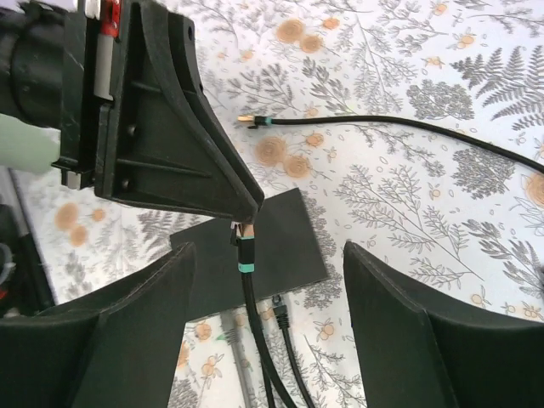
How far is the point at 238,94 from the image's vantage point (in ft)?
1.47

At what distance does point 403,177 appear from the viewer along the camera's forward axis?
35.5 centimetres

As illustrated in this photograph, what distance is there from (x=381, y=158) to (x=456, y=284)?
0.15m

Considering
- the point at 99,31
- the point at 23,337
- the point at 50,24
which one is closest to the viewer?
the point at 23,337

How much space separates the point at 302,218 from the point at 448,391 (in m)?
0.28

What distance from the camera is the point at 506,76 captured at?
357mm

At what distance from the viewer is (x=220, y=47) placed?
1.586 feet

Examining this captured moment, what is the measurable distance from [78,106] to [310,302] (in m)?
0.27

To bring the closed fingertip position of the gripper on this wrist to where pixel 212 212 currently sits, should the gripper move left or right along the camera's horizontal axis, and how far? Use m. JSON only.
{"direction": "left", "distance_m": 0.033}

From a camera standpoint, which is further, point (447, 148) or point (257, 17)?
point (257, 17)

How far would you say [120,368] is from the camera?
7.4cm

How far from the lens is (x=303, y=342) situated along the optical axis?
1.091 ft

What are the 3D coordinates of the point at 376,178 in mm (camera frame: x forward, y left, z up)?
(363, -114, 32)

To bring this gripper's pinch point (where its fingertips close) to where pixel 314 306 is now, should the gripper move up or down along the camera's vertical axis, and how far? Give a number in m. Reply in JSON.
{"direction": "down", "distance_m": 0.082}

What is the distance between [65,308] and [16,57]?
0.15m

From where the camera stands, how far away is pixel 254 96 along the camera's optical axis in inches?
17.32

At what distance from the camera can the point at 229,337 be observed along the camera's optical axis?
35.2cm

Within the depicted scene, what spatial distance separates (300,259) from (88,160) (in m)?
0.22

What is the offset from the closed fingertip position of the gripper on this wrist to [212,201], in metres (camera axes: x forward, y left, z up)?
(0.041, 0.032, 0.022)

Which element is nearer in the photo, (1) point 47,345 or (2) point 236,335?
(1) point 47,345

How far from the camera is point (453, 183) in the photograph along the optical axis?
33.9 cm

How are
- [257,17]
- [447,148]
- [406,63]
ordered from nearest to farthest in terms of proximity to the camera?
[447,148] < [406,63] < [257,17]

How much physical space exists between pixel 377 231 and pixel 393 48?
0.23 meters

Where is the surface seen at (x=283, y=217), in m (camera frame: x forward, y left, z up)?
(0.352, -0.012, -0.010)

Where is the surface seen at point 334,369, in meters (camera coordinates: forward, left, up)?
(0.318, -0.060, -0.155)

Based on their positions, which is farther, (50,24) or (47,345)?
(50,24)

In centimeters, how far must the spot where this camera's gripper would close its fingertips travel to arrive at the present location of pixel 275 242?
19.7
